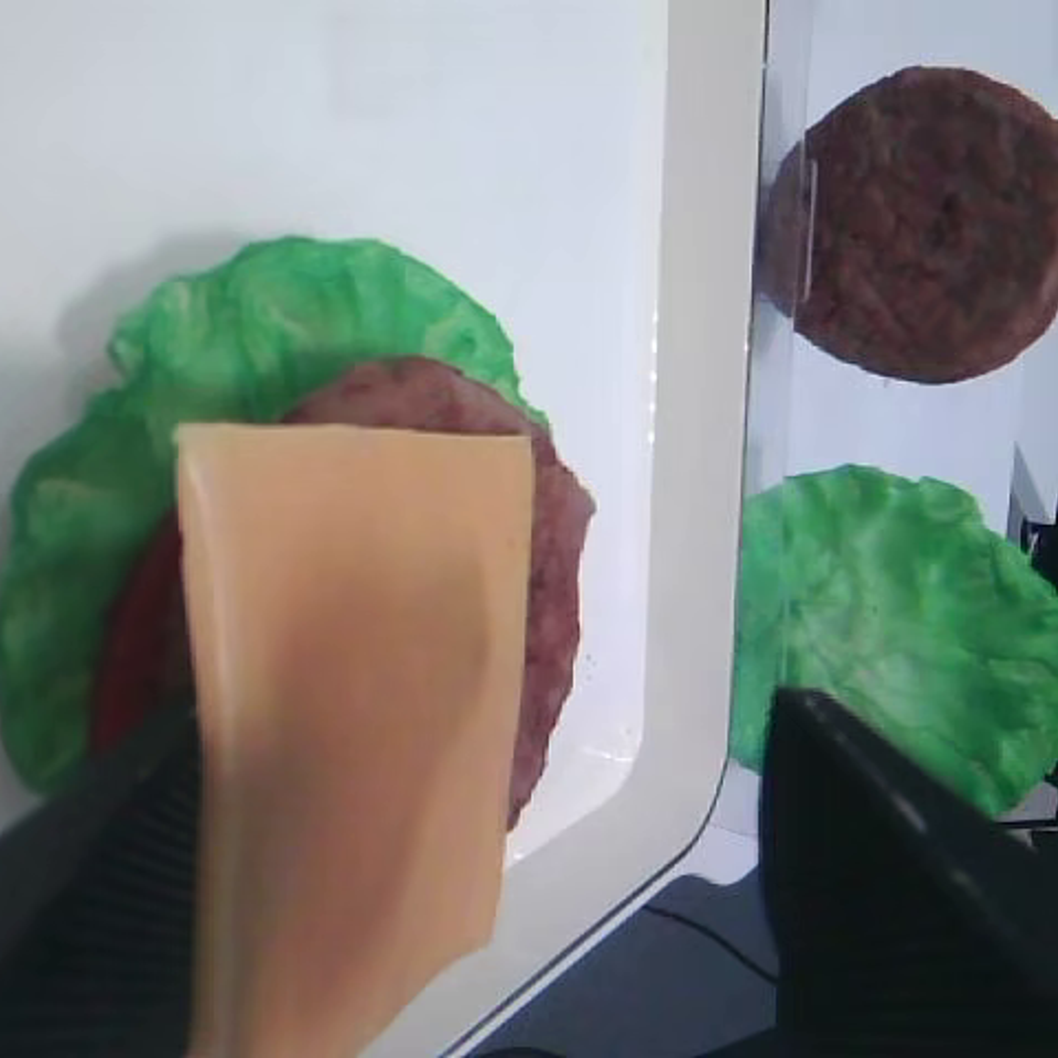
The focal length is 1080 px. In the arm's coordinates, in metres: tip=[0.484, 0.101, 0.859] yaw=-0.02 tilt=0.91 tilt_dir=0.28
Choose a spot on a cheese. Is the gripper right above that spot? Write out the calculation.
Cheese: pixel (355, 560)
Spot straight below the gripper: (377, 693)
Offset right in the picture ≈ -0.003 m
Offset up in the picture ≈ 0.017 m
Picture right, in the arm's axes = (cos(yaw), sin(yaw)) = (cos(-0.02), sin(-0.02)) = (1.000, -0.020)
Picture up, in the arm's axes = (-sin(yaw), cos(yaw)) = (0.020, 1.000)
Move = offset right × picture right + offset up × picture up = -0.003 × (1.000, -0.020) + 0.017 × (0.020, 1.000) = (-0.003, 0.017) m
Target = tip + move = (0.484, 0.101) + (-0.003, 0.017) = (0.481, 0.118) m
Length of the move = √((-0.003)² + 0.017²) = 0.017 m
Lined up (within 0.02 m)? 0.017 < 0.02, so yes
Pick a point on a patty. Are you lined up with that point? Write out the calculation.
Patty: pixel (929, 214)
Spot straight below the gripper: (377, 693)
Offset right in the picture ≈ 0.228 m
Offset up in the picture ≈ 0.076 m
Picture right, in the arm's axes = (cos(yaw), sin(yaw)) = (cos(-0.02), sin(-0.02)) = (1.000, -0.020)
Picture up, in the arm's axes = (-sin(yaw), cos(yaw)) = (0.020, 1.000)
Move = offset right × picture right + offset up × picture up = 0.228 × (1.000, -0.020) + 0.076 × (0.020, 1.000) = (0.230, 0.071) m
Target = tip + move = (0.484, 0.101) + (0.230, 0.071) = (0.714, 0.172) m
Length of the move = √(0.230² + 0.071²) = 0.241 m
Lined up (within 0.02 m)? 0.241 ≥ 0.02, so no
